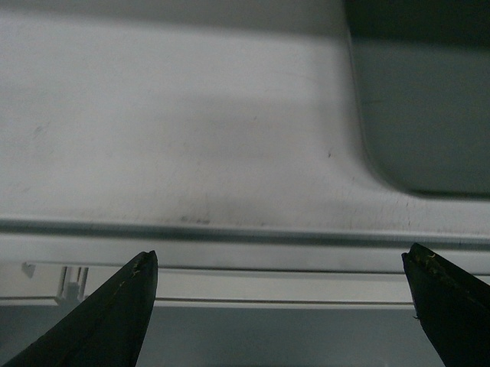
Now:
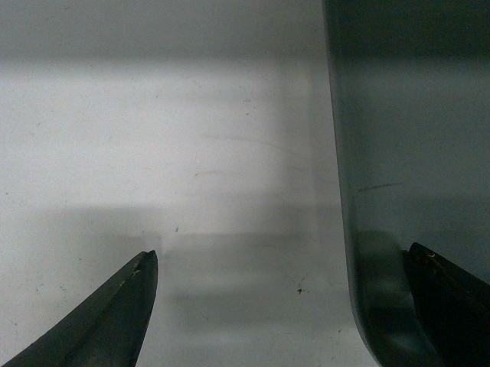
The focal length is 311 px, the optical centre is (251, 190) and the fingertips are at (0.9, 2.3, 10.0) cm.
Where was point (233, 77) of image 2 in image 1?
[286, 42]
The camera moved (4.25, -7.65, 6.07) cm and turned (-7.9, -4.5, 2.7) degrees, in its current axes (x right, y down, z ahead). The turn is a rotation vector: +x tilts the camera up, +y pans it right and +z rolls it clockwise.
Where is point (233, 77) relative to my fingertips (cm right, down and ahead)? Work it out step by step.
Match in image 1: (286, 42)
Lens distortion: small
With the camera's turn undone = (286, 42) rotated by (7.9, 4.5, -2.7) degrees = (306, -19)
Parallax in y = -19 − 77 = -96 px
Pixels from centre = -19 − 190 = -209 px
Depth = (focal length × move down − pixels from centre × move ahead) ÷ parallax = (311 × (-7.65) − (-209) × 6.07) ÷ (-96) = (-2379.15 − (-1268.63)) ÷ (-96) = -1110.52 ÷ (-96) = 11.6 cm
Right of the camera = (x − centre x) × depth ÷ focal length = (233 − 251) × 11.6 ÷ 311 = -0.7 cm
Down from the camera = (y − centre y) × depth ÷ focal length = (77 − 190) × 11.6 ÷ 311 = -4.2 cm
Offset = (right, down, depth) − fingertips = (-0.7, -4.2, 11.6) − (0.9, 2.3, 10.0) = (-1.6, -6.5, 1.6) cm
If I closed now, would that point be between the fingertips? no
